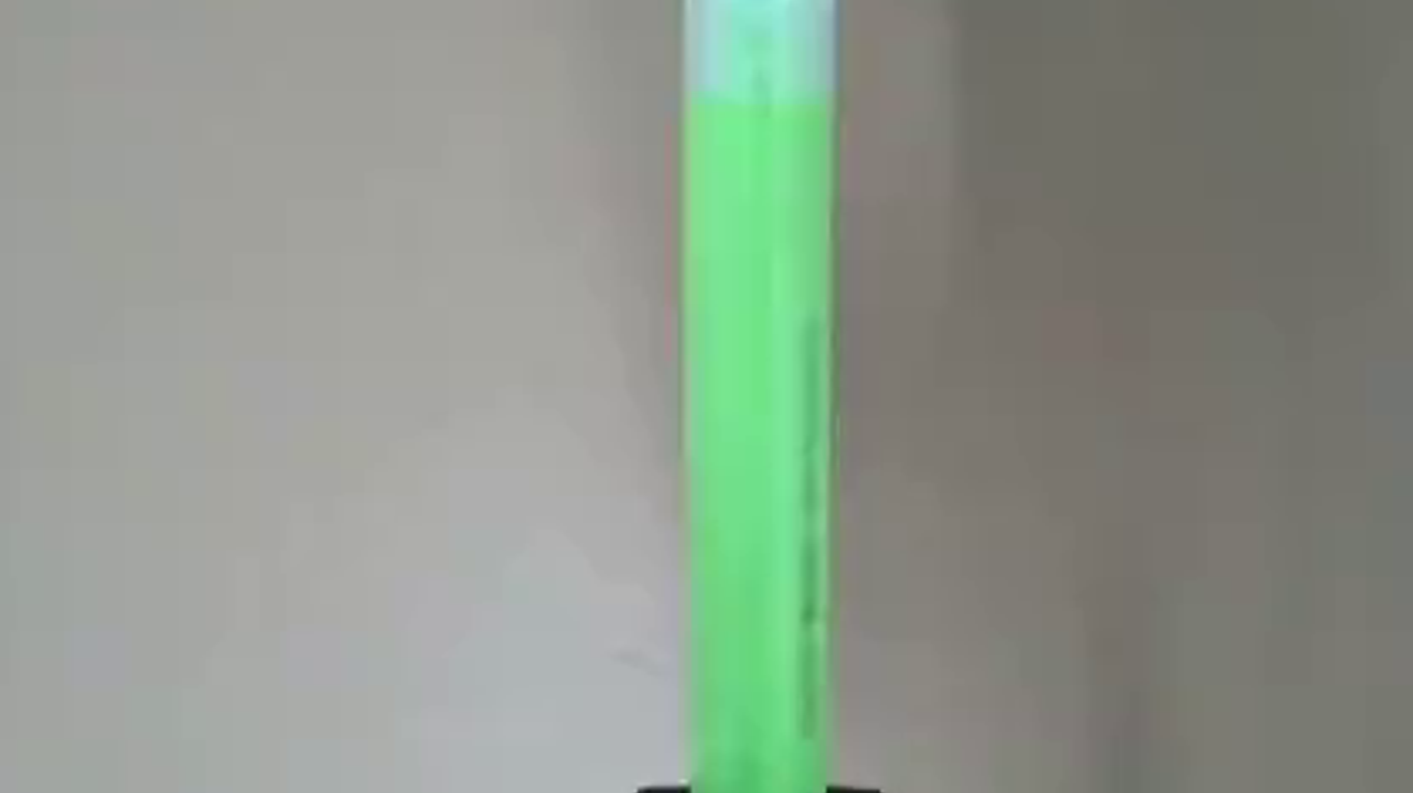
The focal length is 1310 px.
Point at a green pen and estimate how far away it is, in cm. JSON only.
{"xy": [757, 315], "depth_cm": 13.2}
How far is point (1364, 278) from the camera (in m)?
0.32
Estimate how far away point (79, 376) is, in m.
0.33
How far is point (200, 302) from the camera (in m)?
0.33
